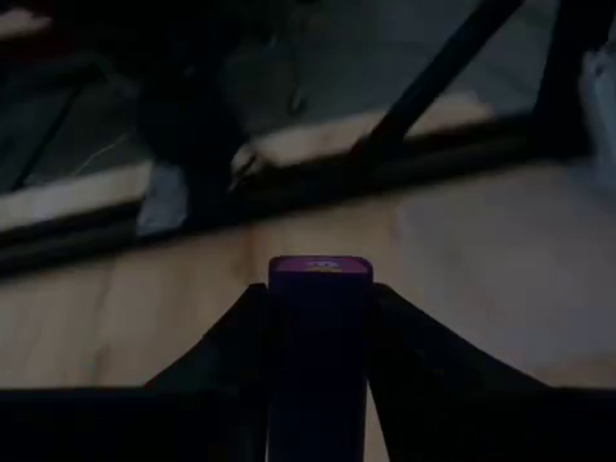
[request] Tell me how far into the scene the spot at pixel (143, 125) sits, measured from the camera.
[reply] 353 millimetres
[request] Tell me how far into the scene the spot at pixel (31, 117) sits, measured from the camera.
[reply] 2881 millimetres
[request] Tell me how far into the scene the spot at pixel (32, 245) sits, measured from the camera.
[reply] 436 millimetres
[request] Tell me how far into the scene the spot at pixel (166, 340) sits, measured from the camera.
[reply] 332 millimetres
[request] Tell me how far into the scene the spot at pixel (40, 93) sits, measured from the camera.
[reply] 3000 millimetres
